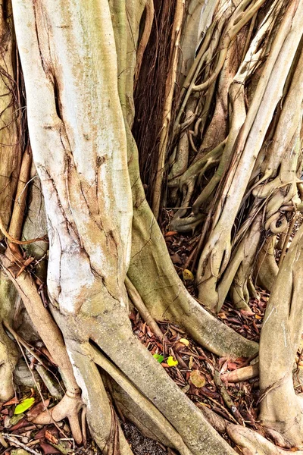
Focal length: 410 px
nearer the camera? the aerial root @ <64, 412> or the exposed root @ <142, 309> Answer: aerial root
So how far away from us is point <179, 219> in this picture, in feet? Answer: 7.0
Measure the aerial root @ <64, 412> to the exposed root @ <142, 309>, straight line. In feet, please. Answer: 1.5
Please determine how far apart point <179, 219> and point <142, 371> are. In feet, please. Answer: 3.2
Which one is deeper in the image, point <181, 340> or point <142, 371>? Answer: point <181, 340>
